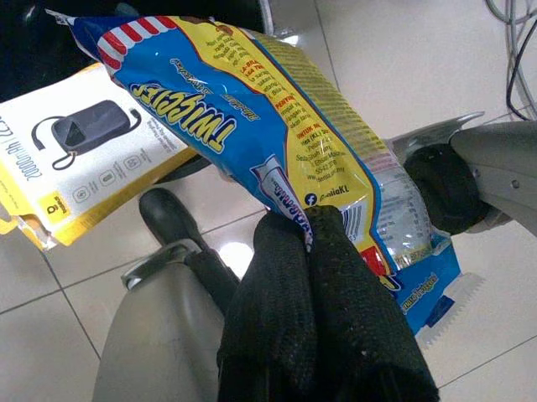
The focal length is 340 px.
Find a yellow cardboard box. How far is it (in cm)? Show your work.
Pixel: (92, 160)
Endpoints: (26, 94), (111, 212)
Apparent span = √((111 - 26)² + (212 - 94)²) = 145 px
Physical span ≈ 10.4 cm
Depth = focal length × physical span / apparent span = 340 × 10.4 / 145 = 24.4 cm
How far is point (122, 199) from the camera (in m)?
0.276
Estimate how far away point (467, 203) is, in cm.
25.5
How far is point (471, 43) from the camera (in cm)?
68.9
